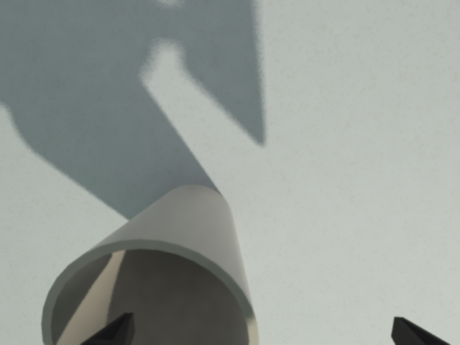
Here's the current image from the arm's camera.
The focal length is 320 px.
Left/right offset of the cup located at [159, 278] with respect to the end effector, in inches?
Left by 1.9 in.
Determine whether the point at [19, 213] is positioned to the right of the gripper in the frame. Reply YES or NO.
NO.
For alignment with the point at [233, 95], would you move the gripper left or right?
Left.
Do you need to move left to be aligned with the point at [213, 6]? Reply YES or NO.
YES.
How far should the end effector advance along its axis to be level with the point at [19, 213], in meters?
0.086 m.
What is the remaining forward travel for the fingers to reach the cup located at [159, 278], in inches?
2.1 in.
